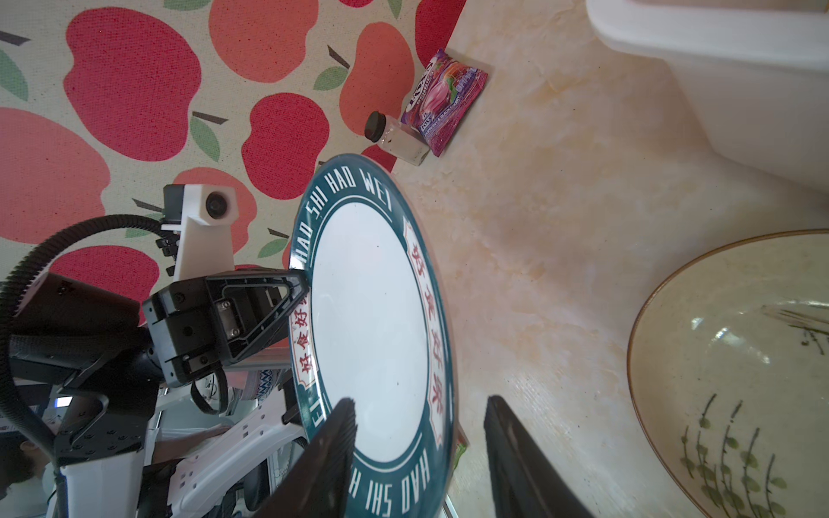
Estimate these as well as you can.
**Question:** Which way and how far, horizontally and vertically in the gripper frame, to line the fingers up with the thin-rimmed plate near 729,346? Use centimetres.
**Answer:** 21.8 cm right, 5.7 cm down

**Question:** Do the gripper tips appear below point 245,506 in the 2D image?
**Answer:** no

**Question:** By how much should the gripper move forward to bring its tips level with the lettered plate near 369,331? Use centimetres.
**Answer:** roughly 6.6 cm

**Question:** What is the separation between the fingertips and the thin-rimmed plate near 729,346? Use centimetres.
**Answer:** roughly 24.3 cm

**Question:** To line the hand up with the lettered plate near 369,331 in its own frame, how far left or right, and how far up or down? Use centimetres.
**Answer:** 2.7 cm left, 2.4 cm down

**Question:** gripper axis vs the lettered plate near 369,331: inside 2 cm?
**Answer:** no

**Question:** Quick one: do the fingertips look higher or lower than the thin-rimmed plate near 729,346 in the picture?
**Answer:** lower

